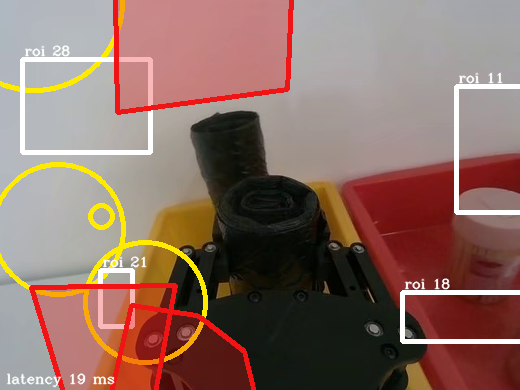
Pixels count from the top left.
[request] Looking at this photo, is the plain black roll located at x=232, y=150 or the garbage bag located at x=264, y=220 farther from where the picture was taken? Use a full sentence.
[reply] Of the plain black roll located at x=232, y=150 and the garbage bag located at x=264, y=220, the one farther from the camera is the plain black roll.
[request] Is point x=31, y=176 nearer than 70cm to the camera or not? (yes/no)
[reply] yes
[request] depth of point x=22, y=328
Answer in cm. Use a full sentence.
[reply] The range from the camera to point x=22, y=328 is 33.9cm.
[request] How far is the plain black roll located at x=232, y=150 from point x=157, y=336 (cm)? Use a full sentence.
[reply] The segment joining the plain black roll located at x=232, y=150 and point x=157, y=336 has a length of 14.2cm.
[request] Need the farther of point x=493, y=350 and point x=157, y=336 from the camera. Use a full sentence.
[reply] In terms of distance to the camera, between point x=493, y=350 and point x=157, y=336 the larger belongs to point x=493, y=350.
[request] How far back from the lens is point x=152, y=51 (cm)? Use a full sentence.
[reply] Looking through the camera, point x=152, y=51 is about 27.3cm away.
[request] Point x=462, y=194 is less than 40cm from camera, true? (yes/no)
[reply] yes
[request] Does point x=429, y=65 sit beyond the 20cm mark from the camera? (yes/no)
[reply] yes
